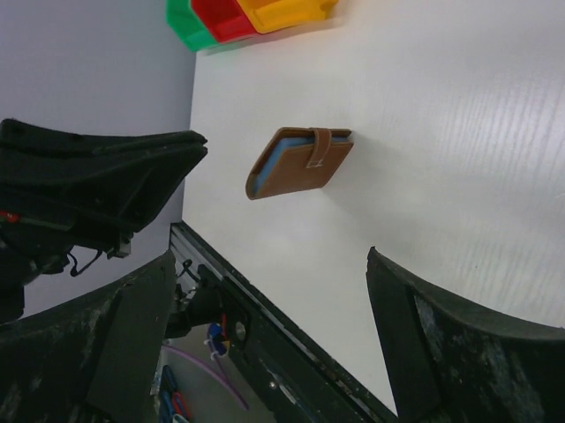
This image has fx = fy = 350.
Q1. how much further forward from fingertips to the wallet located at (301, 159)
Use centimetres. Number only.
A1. 16.6

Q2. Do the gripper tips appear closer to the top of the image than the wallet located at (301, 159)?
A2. No.

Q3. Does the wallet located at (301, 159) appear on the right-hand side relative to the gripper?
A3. Yes.

